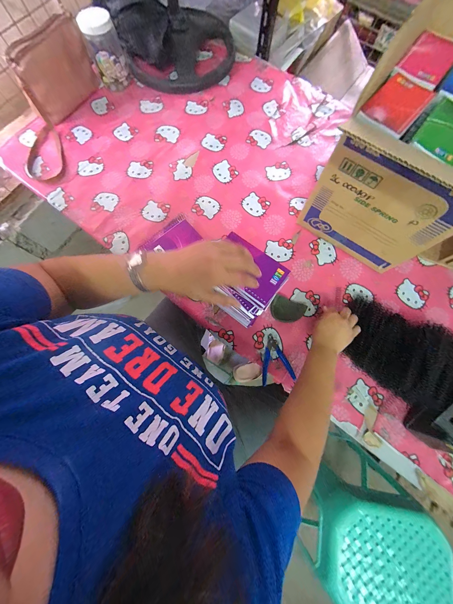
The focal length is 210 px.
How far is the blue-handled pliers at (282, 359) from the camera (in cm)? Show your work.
Edges: (270, 335), (294, 382)
Real size parallel to the image plane: about 13.6 cm
Size in pixels = sqrt((294 - 270)^2 + (382 - 335)^2) = 53 px
Distance from the camera = focal length * real size / size in pixels = 210 * 13.6 / 53 = 53.9 cm
